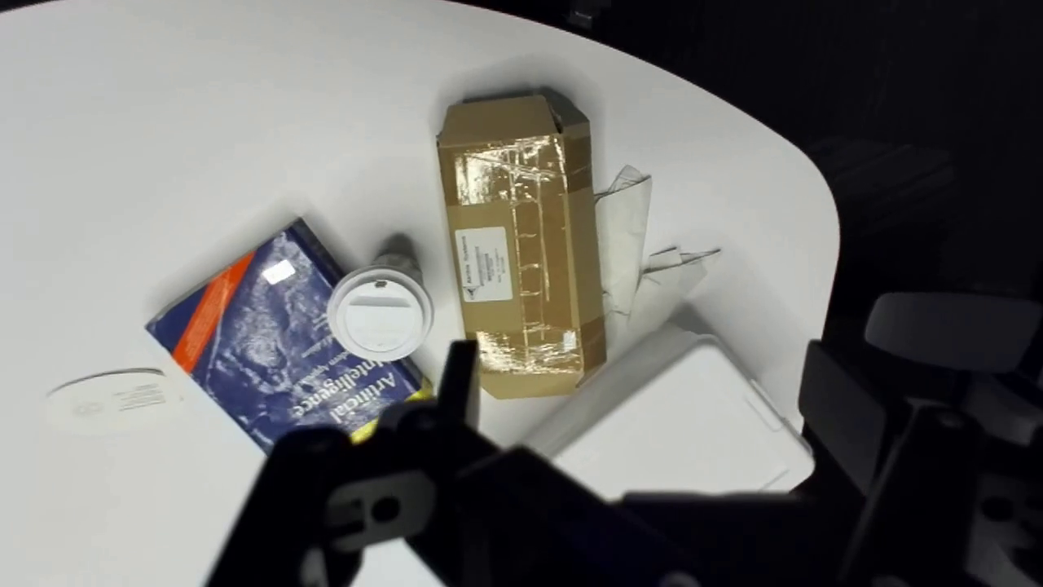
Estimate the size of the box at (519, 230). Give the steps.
Real size ≈ 30.1 cm
Edge pixels: (510, 98), (532, 396)
Size in pixels = √((532 − 510)² + (396 − 98)²) = 299 px
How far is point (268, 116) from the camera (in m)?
0.586
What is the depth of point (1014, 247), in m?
1.522
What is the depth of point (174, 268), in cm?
62.7
